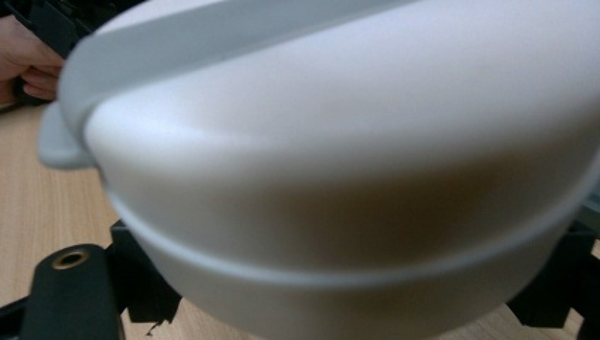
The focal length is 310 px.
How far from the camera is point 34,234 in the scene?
0.18 metres

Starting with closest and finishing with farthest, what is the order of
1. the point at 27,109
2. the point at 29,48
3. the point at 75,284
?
the point at 75,284
the point at 29,48
the point at 27,109

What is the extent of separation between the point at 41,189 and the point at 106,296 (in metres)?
0.21

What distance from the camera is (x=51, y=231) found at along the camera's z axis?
0.18m

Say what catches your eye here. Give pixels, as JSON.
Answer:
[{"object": "container", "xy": [340, 186]}]

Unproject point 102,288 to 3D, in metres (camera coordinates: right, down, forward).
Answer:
(-0.036, 0.022, 0.055)

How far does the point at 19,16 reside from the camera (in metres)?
0.24

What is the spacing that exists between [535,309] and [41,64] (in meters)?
0.36

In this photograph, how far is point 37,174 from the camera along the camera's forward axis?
8.59 inches

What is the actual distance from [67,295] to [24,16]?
0.29m

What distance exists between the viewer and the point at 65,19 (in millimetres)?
239

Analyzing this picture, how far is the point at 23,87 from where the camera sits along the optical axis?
286 mm

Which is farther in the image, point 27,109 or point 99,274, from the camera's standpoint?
point 27,109

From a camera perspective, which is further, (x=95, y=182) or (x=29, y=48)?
(x=29, y=48)

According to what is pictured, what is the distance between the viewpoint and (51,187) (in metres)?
0.21

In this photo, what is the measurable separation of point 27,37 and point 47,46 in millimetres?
14

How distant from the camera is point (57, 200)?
0.20 meters

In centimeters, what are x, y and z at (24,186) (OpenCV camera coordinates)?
(-18.9, 1.1, 21.0)
